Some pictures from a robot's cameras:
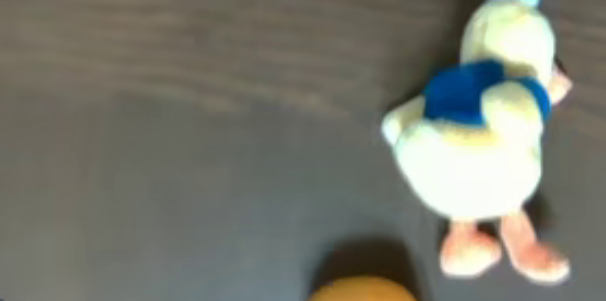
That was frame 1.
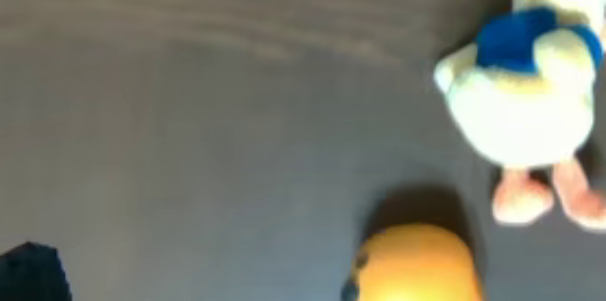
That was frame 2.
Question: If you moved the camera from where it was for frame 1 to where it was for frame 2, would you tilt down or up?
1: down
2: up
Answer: 1: down

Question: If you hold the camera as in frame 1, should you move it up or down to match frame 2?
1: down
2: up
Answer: 1: down

